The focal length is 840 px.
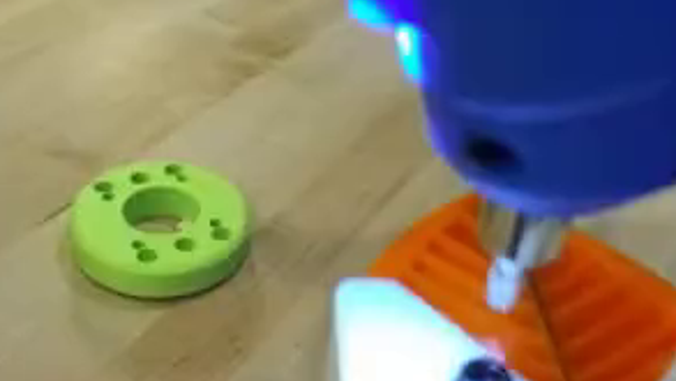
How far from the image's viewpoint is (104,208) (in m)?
0.408

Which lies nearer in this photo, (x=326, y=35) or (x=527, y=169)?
(x=527, y=169)

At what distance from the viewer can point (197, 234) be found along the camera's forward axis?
15.82 inches

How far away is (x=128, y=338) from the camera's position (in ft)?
1.221

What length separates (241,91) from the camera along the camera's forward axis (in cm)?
55.3

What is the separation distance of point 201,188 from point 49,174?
0.311 ft

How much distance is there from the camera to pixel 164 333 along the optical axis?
0.376 meters

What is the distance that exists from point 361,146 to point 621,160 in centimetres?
42.6

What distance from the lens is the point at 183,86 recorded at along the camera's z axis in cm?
55.0

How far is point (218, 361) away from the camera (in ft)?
1.206

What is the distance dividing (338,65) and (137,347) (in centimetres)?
29.1

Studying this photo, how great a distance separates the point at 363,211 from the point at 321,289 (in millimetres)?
68

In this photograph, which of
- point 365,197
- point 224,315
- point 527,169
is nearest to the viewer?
point 527,169

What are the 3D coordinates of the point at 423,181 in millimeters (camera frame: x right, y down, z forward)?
(50, -5, 495)

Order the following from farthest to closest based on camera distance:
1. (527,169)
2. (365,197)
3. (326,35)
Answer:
(326,35), (365,197), (527,169)

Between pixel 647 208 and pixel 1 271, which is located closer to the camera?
pixel 1 271

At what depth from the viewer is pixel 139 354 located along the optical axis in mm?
365

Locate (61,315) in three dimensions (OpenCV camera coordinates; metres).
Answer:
(-0.126, 0.057, 0.378)

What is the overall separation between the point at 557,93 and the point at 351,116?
1.504 feet

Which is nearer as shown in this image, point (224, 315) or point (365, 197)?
point (224, 315)

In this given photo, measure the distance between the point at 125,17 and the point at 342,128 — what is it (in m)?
0.207

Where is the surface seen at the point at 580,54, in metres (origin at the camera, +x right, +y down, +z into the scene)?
(0.023, -0.013, 0.083)

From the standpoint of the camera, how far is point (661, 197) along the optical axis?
0.505 meters
